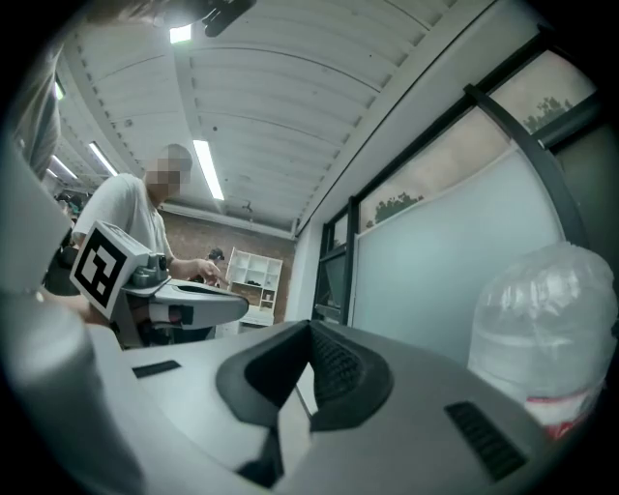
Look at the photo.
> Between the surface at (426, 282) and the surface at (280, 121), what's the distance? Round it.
~199 centimeters
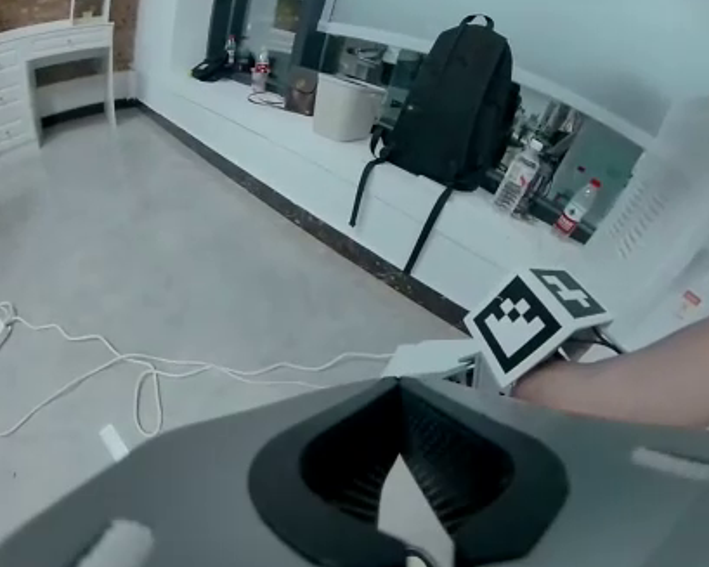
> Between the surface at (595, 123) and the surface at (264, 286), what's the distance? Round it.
~127 centimeters
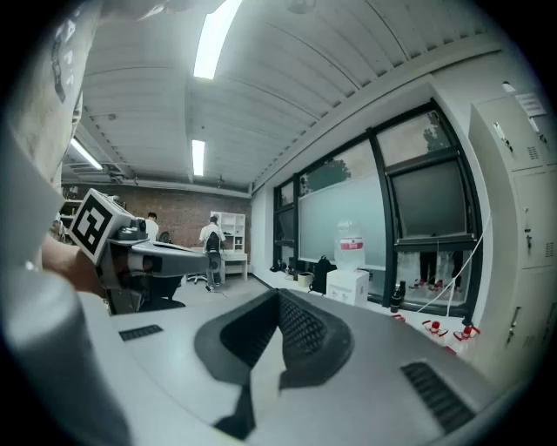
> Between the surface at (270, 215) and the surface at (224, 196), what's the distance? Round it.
~167 centimeters
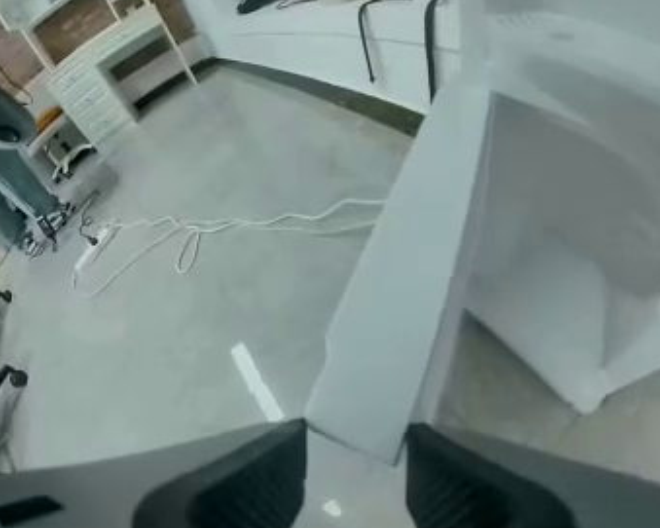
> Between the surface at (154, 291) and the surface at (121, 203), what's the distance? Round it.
~78 centimeters
